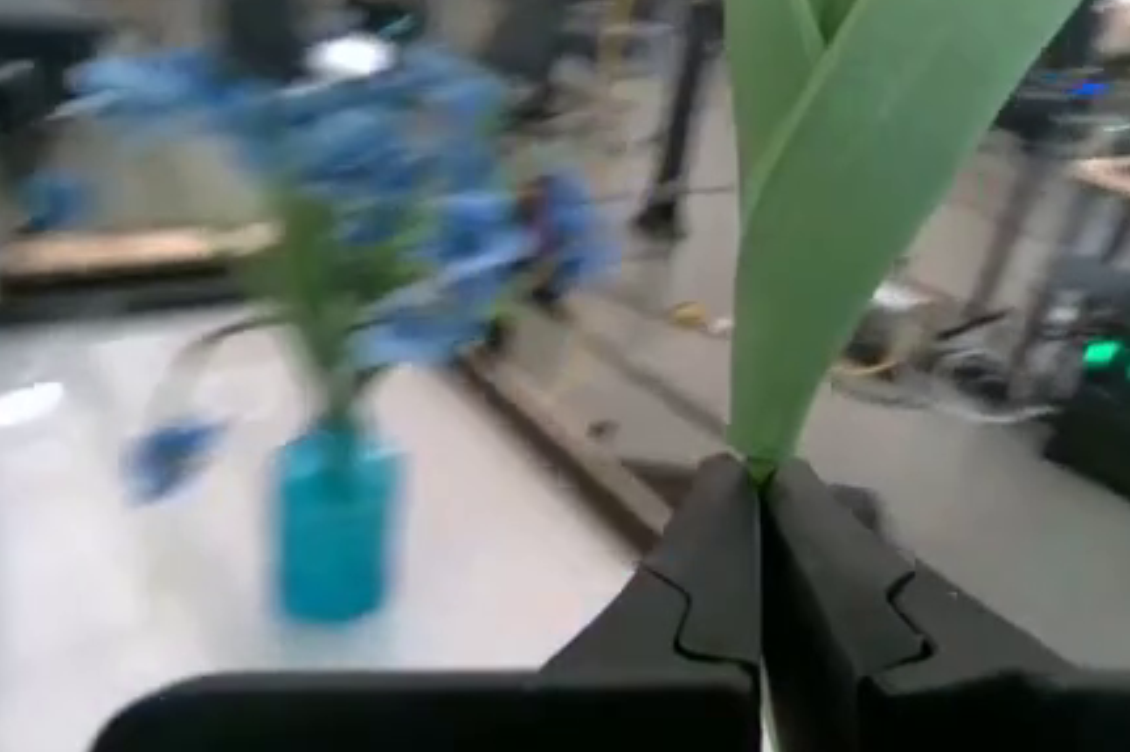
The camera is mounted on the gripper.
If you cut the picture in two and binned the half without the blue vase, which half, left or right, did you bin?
Right
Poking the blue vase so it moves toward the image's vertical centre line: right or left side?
Left
